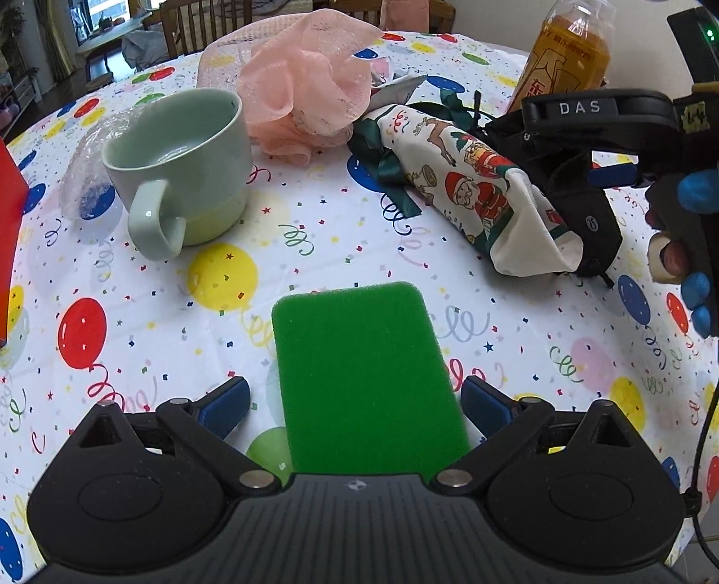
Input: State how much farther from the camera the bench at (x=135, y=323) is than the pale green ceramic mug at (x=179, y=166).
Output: about 3 cm
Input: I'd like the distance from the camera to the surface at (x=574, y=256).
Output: about 17 cm
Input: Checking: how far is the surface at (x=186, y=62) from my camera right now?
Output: about 36 cm
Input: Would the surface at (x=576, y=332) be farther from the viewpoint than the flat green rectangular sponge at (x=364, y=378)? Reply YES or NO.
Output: YES
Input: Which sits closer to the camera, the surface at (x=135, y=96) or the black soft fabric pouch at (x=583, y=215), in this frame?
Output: the black soft fabric pouch at (x=583, y=215)
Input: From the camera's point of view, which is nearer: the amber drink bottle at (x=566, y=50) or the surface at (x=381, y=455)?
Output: the surface at (x=381, y=455)
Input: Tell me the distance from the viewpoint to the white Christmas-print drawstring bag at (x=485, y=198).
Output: about 18 cm
